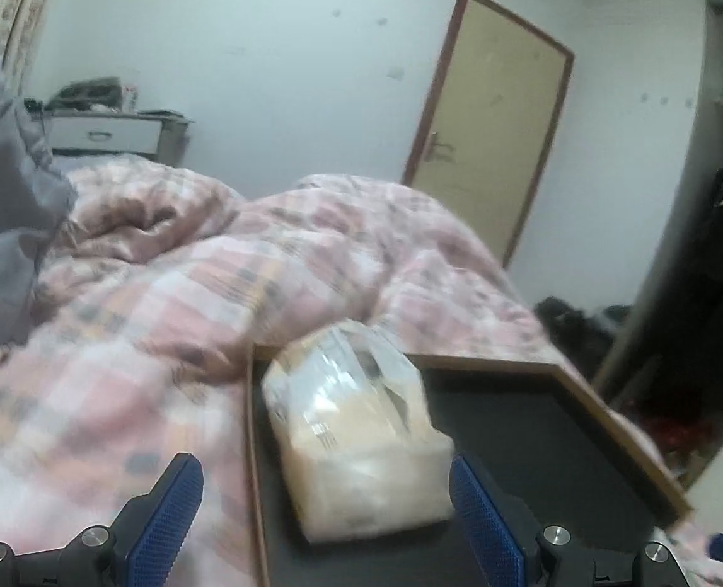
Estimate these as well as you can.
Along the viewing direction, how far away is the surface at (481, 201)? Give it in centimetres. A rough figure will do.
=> 236 centimetres.
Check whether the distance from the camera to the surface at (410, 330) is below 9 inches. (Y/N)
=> N.
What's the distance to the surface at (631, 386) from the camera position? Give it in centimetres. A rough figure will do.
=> 114 centimetres.
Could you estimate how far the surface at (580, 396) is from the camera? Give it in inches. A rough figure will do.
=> 13 inches.
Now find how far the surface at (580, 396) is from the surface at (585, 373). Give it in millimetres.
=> 1079 millimetres.
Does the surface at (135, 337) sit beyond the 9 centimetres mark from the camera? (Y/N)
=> Y.
